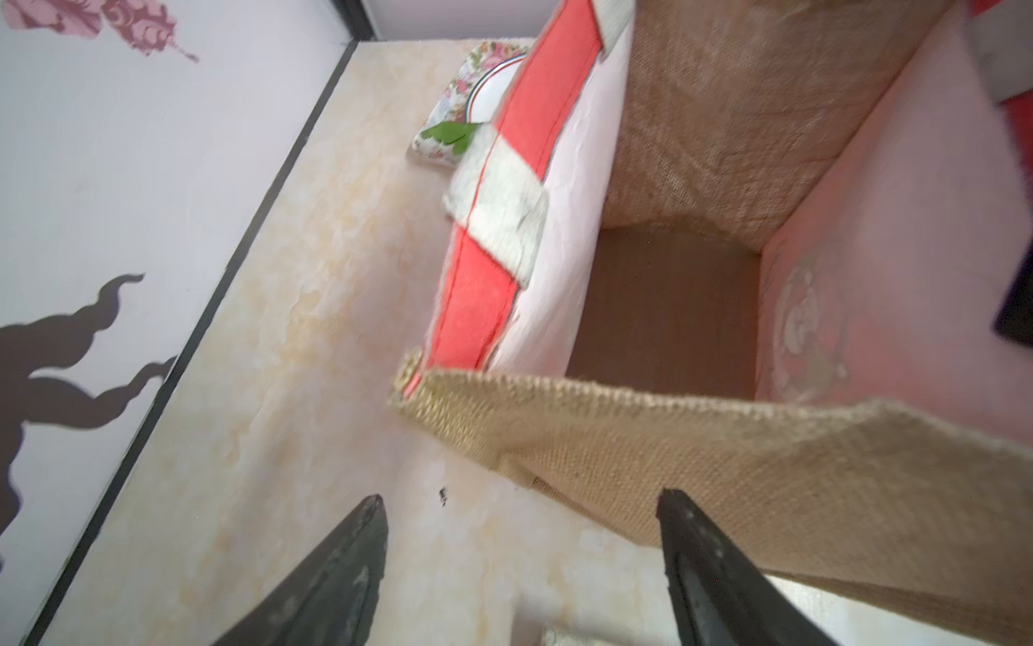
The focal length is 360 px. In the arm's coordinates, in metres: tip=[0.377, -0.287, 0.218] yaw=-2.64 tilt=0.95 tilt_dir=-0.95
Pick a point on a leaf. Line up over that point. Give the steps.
Leaf: at (453, 133)
Where the gripper would land: (562, 508)
Error right in the image ≈ -0.102 m
Error up in the image ≈ 0.353 m
Image right, in the arm's axes = (cos(yaw), sin(yaw)) = (cos(-2.64), sin(-2.64)) = (-0.877, -0.481)
Image up, in the arm's axes = (-sin(yaw), cos(yaw)) = (0.481, -0.877)
Move = error right × image right + error up × image up = -0.102 × (-0.877, -0.481) + 0.353 × (0.481, -0.877) = (0.259, -0.261) m
Target = tip + move = (0.377, -0.287) + (0.259, -0.261) = (0.636, -0.548) m
Length of the move = √(0.259² + (-0.261)²) = 0.368 m
Already lined up (within 0.02 m)? 0.368 ≥ 0.02, so no
